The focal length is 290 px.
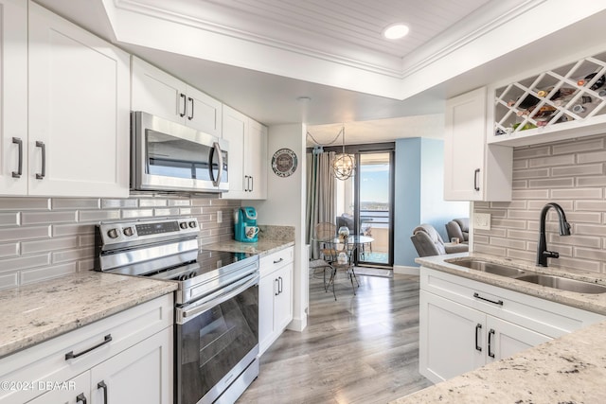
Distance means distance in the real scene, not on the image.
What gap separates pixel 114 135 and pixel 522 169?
2564mm

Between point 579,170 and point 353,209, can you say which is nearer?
point 579,170

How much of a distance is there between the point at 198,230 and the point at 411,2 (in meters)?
2.06

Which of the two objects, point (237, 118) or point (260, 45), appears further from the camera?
point (237, 118)

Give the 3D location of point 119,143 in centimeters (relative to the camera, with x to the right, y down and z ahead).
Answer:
(-95, -30, 151)

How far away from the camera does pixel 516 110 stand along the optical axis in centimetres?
187

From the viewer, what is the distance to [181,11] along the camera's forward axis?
5.09 feet

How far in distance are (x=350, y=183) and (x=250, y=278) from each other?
4118 mm

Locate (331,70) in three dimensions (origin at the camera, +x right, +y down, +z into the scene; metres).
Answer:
(0.20, -0.91, 2.01)

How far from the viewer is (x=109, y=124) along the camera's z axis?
1.45 meters

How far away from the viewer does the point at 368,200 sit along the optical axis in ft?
18.8

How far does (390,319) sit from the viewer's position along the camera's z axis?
3266 mm

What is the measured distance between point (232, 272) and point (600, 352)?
1684mm

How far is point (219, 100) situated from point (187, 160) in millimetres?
685

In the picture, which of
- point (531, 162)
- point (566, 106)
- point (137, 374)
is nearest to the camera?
point (137, 374)

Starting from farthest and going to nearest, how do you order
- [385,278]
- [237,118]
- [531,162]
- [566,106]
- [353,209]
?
[353,209] > [385,278] > [237,118] > [531,162] > [566,106]

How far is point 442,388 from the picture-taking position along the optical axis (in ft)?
1.98

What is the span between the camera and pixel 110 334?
113cm

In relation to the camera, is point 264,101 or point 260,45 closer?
point 260,45

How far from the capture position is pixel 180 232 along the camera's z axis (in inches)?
83.9

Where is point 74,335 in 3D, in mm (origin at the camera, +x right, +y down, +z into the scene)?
(-788, 460, 1005)

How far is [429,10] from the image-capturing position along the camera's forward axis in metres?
1.63

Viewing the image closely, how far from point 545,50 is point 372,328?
2649 millimetres
